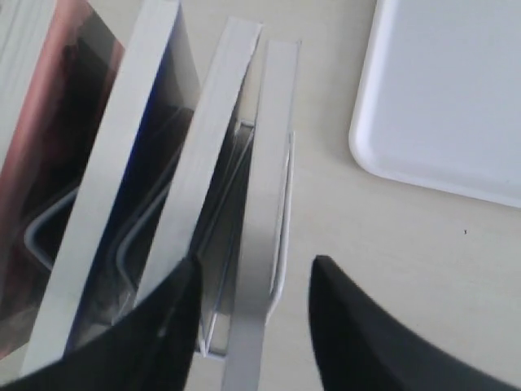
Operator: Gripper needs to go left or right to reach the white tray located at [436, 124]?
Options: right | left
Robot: right
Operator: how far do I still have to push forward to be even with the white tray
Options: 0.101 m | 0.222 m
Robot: 0.222 m
